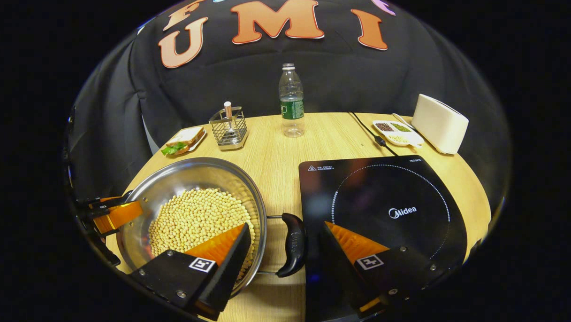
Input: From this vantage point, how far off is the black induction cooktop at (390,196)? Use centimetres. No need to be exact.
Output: Approx. 17 cm.
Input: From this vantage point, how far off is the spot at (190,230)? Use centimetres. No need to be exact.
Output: Approx. 18 cm.
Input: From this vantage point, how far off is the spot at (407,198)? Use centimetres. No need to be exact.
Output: Approx. 16 cm.
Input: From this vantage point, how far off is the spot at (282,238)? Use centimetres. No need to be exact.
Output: Approx. 19 cm.
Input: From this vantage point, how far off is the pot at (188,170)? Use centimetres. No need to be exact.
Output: Approx. 25 cm.
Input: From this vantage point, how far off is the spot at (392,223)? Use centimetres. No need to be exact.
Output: Approx. 14 cm.
